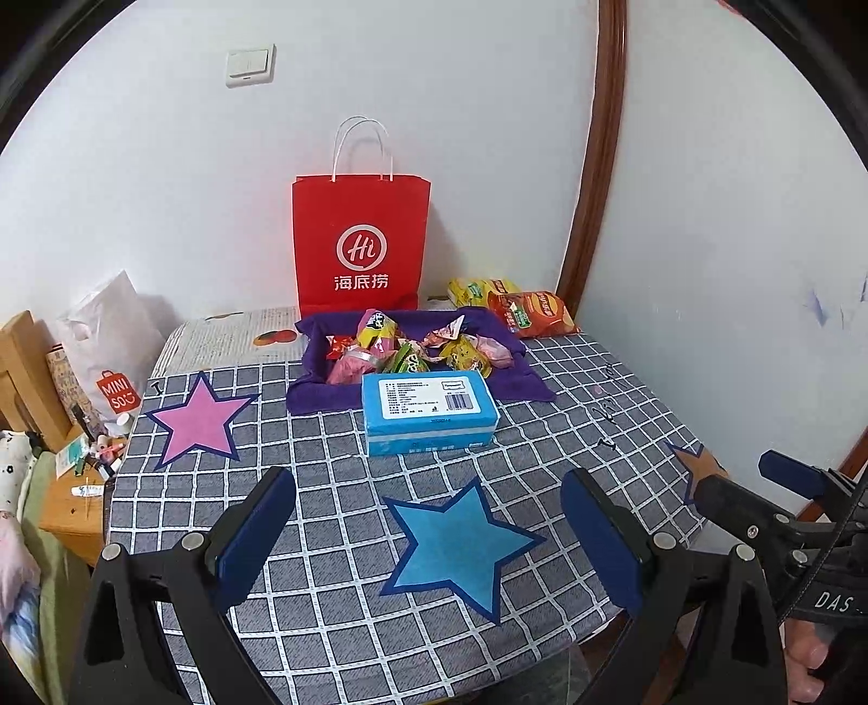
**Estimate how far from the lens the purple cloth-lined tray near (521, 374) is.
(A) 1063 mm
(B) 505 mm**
(B)

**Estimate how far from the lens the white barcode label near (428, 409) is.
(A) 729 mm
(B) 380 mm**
(B)

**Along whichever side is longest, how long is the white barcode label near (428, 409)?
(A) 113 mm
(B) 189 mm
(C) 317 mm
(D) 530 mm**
(A)

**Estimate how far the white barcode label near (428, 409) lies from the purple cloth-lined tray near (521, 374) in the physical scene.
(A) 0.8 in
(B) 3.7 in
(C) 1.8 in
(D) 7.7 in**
(D)

